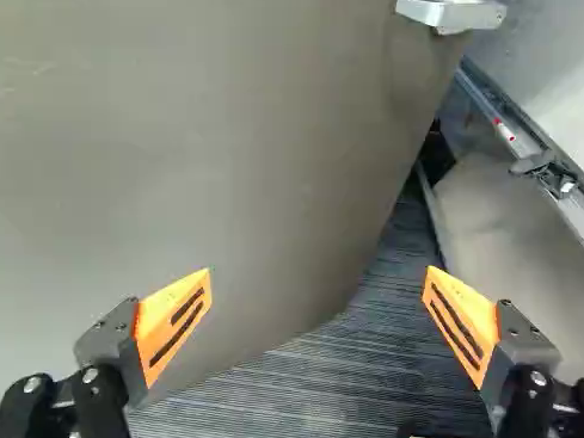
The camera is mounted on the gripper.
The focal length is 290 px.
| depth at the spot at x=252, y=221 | 51.2 cm |
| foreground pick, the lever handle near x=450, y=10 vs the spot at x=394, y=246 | the lever handle near x=450, y=10 |
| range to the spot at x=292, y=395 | 92.3 cm |
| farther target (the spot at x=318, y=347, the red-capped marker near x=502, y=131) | the spot at x=318, y=347 |
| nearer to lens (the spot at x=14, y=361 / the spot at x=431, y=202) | the spot at x=14, y=361 |
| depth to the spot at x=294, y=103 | 38.0 cm |
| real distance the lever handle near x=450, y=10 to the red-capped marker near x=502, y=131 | 72.1 cm |
